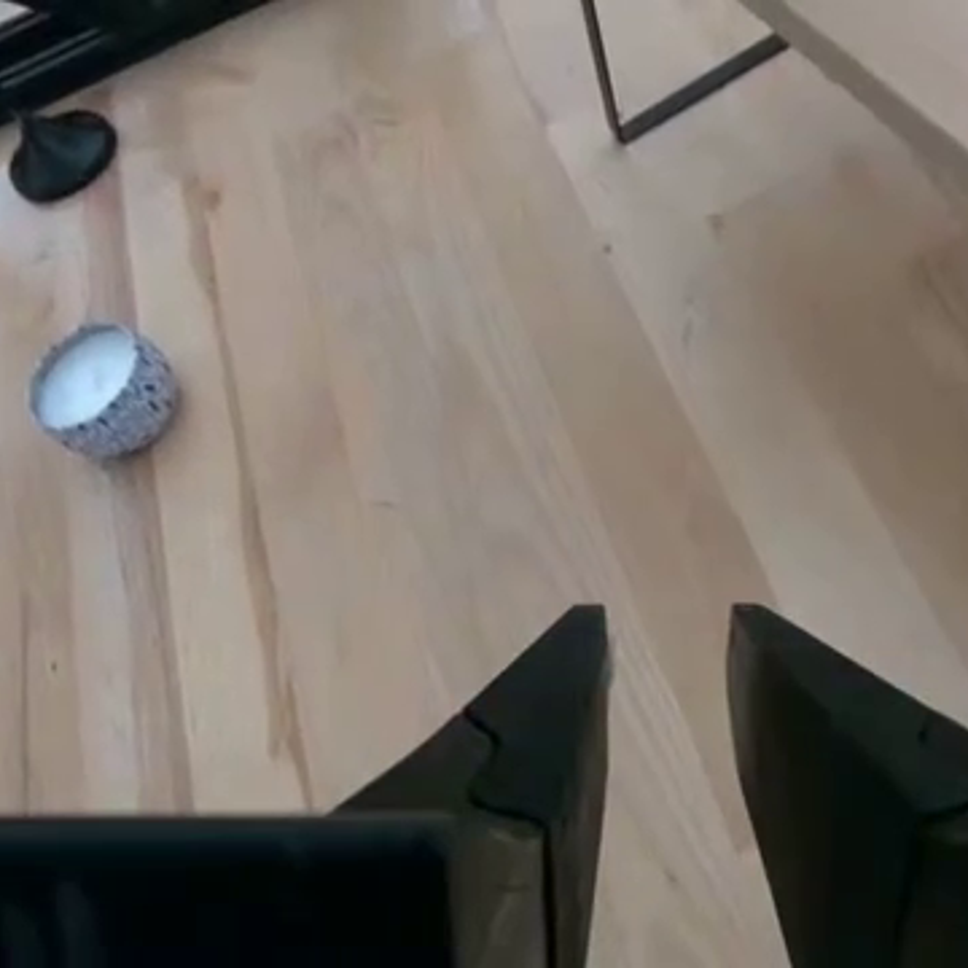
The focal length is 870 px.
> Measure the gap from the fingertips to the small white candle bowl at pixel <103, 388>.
Approx. 0.366 meters
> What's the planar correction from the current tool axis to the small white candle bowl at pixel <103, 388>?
0.225 meters left, 0.038 meters down
